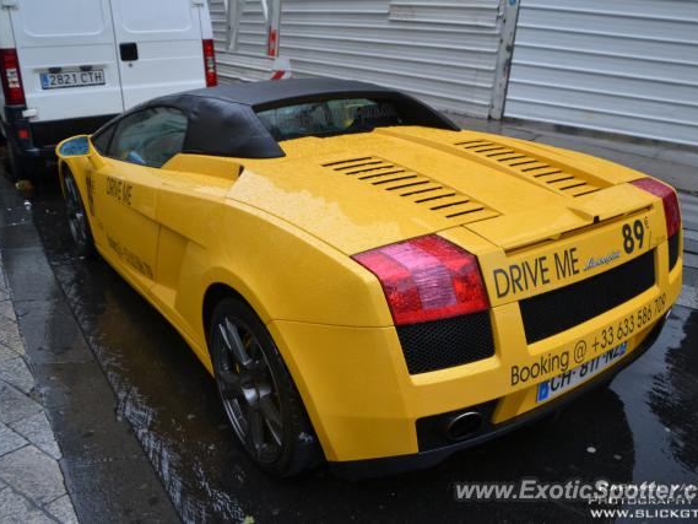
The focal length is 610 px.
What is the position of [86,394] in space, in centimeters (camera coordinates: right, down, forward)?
(-132, 66, 306)

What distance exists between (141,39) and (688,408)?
6.04 metres

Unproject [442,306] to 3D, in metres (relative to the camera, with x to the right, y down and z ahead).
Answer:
(0.29, 0.14, 1.86)

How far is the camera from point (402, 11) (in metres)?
10.0

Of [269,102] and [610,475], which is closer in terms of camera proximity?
[610,475]

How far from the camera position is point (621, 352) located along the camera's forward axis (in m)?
2.38

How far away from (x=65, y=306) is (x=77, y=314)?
18 centimetres

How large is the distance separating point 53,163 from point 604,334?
19.8 feet

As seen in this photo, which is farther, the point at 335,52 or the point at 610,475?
the point at 335,52

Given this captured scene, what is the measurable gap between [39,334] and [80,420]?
1.04m

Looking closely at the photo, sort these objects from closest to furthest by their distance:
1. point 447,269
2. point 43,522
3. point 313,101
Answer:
1. point 447,269
2. point 43,522
3. point 313,101

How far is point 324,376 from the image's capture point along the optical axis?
6.41 ft

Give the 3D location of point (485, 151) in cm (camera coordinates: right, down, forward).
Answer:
(68, -55, 299)

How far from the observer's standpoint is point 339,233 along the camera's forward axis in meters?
2.02

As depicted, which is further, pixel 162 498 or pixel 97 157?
pixel 97 157

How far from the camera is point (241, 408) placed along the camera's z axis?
2.60m

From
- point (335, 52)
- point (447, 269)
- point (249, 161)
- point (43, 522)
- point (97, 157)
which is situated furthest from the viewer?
point (335, 52)

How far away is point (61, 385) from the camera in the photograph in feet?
10.3

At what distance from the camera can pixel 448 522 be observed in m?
2.24

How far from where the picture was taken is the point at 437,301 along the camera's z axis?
6.09 ft

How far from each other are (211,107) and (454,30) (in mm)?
7190

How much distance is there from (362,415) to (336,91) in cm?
205

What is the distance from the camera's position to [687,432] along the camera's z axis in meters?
2.73
